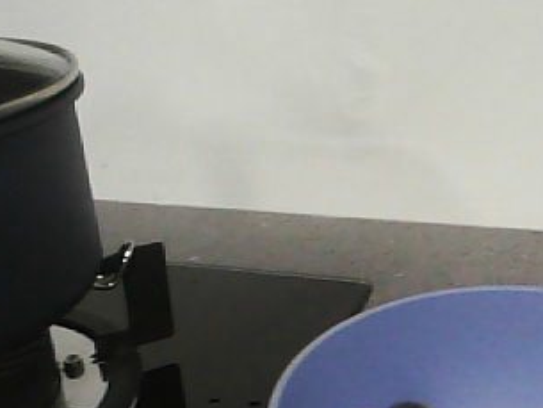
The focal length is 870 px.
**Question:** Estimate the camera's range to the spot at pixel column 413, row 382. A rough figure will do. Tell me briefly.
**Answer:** Estimated at 322 mm.

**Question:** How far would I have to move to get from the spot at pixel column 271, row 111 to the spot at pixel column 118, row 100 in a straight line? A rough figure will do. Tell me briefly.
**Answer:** Roughly 115 mm in a straight line.

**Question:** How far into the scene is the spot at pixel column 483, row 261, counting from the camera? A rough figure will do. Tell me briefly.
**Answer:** The depth is 506 mm.

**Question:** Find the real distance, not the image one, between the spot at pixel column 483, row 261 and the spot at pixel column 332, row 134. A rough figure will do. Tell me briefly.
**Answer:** I get 142 mm.

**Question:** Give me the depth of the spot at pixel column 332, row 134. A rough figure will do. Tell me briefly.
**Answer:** Around 588 mm.

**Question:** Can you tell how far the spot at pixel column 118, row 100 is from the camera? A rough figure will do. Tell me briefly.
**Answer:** Approximately 639 mm.

